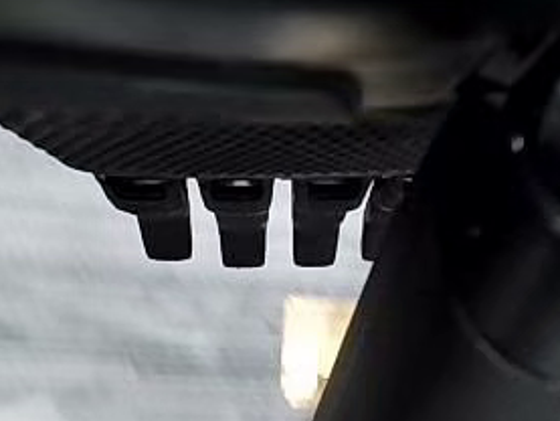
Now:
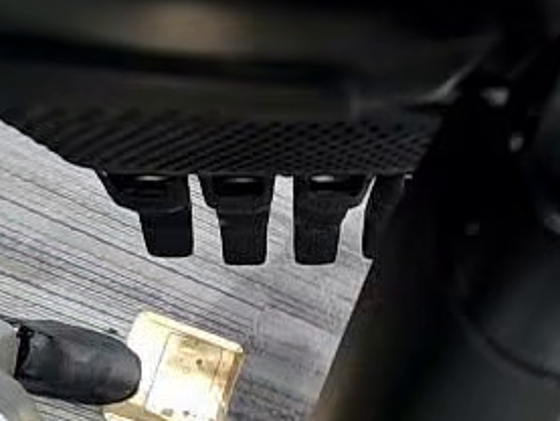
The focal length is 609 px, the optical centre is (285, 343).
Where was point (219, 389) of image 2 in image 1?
hidden
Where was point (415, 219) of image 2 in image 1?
on the gripper
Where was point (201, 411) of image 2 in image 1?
hidden
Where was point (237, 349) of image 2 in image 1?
hidden
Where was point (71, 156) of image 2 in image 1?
on the gripper
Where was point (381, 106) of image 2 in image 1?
on the gripper
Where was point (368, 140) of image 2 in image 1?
on the gripper
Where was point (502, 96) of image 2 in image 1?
on the gripper
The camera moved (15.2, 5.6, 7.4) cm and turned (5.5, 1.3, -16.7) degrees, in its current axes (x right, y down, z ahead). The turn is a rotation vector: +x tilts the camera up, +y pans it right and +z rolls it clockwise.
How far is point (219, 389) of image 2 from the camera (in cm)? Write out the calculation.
Match in image 1: hidden, so can't triangulate
Depth by eye: about 60.9 cm
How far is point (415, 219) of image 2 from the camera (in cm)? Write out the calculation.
Match in image 1: it moves with the camera, so can't triangulate
Depth by eye: about 5.2 cm
